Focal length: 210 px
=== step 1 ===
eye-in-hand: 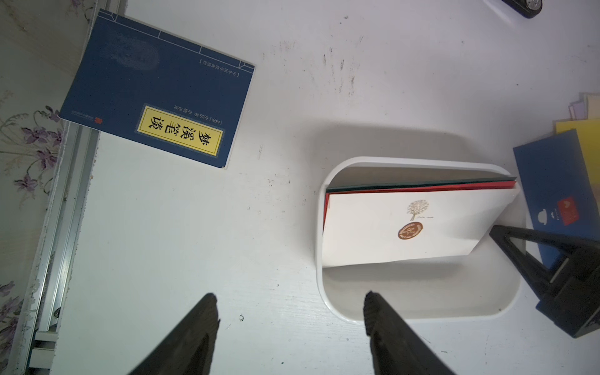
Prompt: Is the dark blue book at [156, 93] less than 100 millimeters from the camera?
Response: no

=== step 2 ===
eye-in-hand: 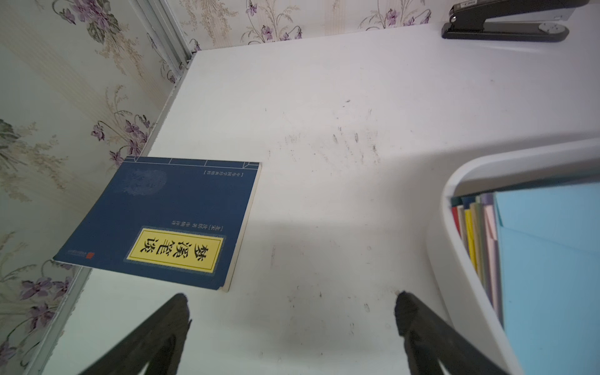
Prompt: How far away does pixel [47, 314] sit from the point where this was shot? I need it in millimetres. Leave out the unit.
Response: 239

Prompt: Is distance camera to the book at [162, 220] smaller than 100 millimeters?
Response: no

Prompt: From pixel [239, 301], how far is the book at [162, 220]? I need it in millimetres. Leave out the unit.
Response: 117

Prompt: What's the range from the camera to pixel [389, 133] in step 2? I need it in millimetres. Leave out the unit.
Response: 251

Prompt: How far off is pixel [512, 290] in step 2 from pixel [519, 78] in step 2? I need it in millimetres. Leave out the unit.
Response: 295

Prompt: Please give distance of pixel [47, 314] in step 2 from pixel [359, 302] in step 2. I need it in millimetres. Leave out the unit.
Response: 345

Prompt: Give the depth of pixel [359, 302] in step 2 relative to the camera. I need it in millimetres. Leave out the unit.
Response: 168

